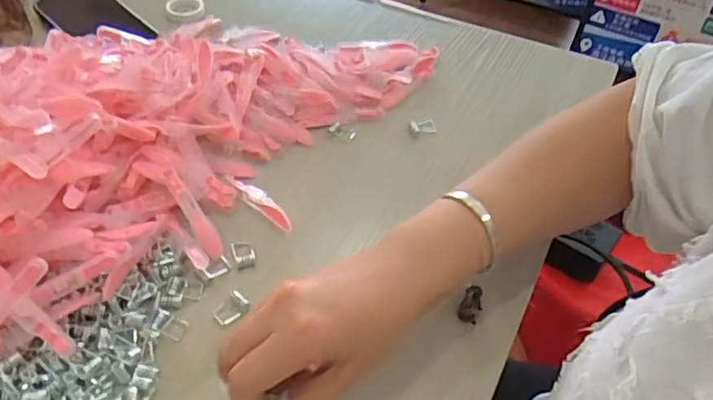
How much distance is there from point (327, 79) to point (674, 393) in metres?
0.386

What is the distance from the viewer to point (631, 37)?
1616 mm

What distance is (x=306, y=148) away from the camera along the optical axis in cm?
49.2

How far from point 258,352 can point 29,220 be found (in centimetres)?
16.6

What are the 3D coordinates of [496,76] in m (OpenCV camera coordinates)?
(0.138, -0.122, 0.564)

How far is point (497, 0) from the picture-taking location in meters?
1.903

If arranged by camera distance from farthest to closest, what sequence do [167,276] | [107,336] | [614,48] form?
[614,48]
[167,276]
[107,336]

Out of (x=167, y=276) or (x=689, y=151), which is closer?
(x=689, y=151)

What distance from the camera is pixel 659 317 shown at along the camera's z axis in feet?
0.807

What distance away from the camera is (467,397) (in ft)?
1.141

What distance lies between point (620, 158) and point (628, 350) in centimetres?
15.3

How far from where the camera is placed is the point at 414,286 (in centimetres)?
32.2

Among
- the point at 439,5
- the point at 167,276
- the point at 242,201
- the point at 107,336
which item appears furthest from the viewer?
the point at 439,5

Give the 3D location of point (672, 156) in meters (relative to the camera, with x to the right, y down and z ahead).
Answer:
(0.179, -0.025, 0.325)

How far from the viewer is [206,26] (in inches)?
23.45

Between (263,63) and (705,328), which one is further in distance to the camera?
(263,63)

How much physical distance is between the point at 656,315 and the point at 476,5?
183.3 cm

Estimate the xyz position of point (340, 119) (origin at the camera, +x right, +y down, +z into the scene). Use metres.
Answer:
(-0.014, -0.071, 0.508)

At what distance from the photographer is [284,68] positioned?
21.07 inches

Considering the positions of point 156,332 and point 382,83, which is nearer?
point 156,332

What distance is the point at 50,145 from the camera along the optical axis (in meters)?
0.359

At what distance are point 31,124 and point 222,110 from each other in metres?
0.173

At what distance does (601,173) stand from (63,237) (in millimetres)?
336
